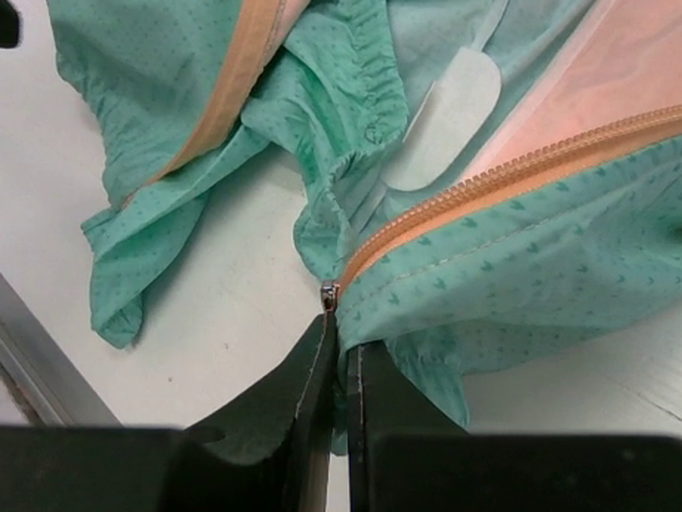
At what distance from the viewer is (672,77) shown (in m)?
0.231

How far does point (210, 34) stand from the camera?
29.7 cm

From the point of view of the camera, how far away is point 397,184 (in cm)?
26.7

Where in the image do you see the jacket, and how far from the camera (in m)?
[562, 243], 0.123 m

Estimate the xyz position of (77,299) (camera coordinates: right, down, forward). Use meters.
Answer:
(-0.162, 0.027, 0.363)

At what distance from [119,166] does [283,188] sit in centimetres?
10.2

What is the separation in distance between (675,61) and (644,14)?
0.088 ft

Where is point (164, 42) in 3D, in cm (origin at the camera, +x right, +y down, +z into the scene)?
(-9.0, -11.0, 30.4)

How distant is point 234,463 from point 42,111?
1.592 feet

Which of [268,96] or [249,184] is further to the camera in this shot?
[249,184]

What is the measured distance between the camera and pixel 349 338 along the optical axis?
0.404 feet

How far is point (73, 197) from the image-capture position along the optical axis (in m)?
0.400

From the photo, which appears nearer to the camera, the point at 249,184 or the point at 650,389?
the point at 650,389

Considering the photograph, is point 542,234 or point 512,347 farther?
point 512,347

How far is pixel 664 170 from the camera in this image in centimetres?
12.8

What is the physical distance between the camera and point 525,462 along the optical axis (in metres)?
0.033

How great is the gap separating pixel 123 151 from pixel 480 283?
284mm

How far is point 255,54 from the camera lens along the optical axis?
276 mm
